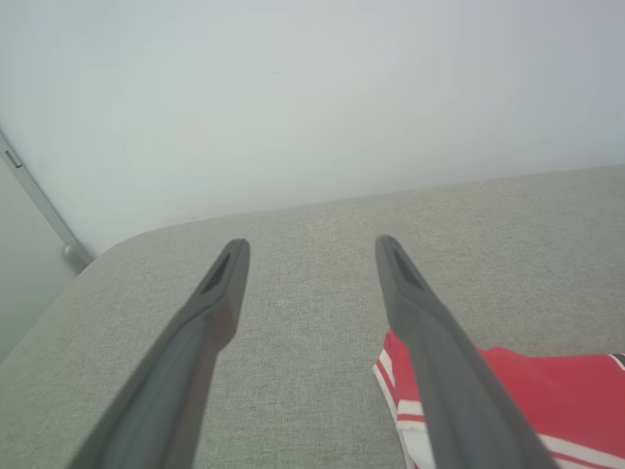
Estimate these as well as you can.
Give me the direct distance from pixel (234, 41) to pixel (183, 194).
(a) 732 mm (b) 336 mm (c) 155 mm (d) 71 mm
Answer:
b
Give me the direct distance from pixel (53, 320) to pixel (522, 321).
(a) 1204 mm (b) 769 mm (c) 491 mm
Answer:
c
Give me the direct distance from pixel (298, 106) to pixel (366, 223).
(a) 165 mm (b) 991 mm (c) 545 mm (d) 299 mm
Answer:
d
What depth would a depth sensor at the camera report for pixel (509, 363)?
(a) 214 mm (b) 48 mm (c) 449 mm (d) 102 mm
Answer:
a
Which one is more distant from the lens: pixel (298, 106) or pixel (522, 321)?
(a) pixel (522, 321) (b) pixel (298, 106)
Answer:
b
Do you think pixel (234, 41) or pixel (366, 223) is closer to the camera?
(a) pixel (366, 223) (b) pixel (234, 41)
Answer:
a
